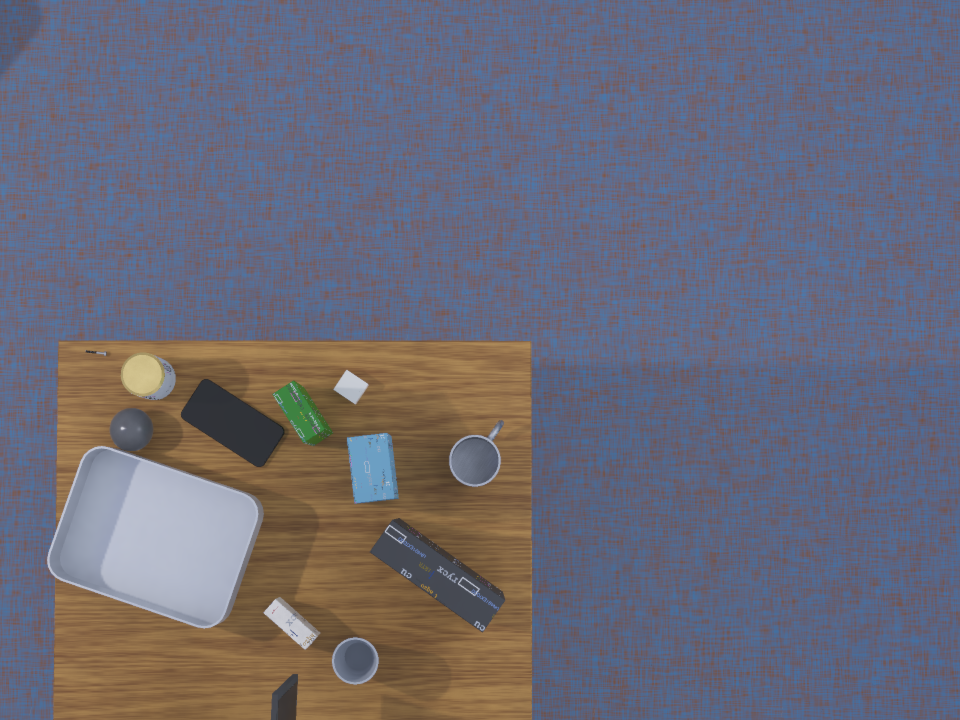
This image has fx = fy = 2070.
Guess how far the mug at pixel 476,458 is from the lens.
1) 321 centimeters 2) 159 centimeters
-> 1) 321 centimeters
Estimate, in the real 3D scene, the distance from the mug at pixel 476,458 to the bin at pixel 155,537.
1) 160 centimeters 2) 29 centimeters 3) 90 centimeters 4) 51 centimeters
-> 4) 51 centimeters
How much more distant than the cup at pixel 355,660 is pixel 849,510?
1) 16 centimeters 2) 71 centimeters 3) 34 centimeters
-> 2) 71 centimeters
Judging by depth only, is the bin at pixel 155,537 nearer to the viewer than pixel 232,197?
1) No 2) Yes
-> 2) Yes
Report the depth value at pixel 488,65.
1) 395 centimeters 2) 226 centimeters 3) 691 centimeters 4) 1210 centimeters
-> 1) 395 centimeters
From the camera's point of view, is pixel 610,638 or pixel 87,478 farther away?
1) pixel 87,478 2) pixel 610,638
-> 2) pixel 610,638
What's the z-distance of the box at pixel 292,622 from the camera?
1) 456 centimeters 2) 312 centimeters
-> 2) 312 centimeters
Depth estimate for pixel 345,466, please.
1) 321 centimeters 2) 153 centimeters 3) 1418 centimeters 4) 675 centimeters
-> 1) 321 centimeters
